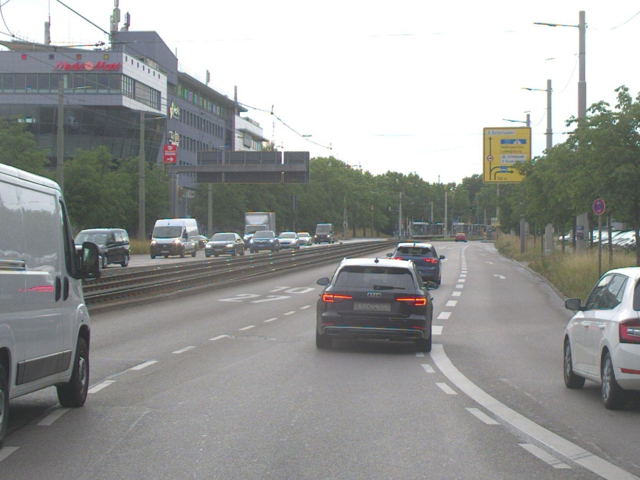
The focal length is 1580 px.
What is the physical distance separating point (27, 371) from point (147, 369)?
29.2ft

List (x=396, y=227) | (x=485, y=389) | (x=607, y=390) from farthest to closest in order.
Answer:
1. (x=396, y=227)
2. (x=485, y=389)
3. (x=607, y=390)

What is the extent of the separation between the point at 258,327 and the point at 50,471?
20.1m

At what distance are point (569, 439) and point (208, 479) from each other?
4.04 metres

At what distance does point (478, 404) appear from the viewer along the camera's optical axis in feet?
56.1

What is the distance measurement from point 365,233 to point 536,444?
979cm

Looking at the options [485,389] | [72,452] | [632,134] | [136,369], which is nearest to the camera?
[72,452]

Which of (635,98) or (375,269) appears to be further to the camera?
(635,98)

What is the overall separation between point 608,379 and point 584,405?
0.69 meters

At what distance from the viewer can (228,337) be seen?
2814 cm

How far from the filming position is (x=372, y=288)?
2323 cm

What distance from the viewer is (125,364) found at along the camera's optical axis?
71.5 feet

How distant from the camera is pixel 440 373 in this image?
2166 cm

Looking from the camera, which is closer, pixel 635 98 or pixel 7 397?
pixel 7 397

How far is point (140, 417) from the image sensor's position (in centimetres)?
1514

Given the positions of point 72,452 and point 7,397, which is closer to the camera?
point 7,397

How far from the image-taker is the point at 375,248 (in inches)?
911

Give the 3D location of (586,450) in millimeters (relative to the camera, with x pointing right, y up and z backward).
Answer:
(2239, -1755, -13310)

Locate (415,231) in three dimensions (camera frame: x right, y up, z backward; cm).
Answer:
(138, 13, -2293)

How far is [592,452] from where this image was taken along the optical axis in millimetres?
13417

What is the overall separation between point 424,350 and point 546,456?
10773mm

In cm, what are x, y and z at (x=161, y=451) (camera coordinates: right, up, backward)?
(-127, -169, -1271)

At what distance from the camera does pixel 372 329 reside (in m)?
23.1
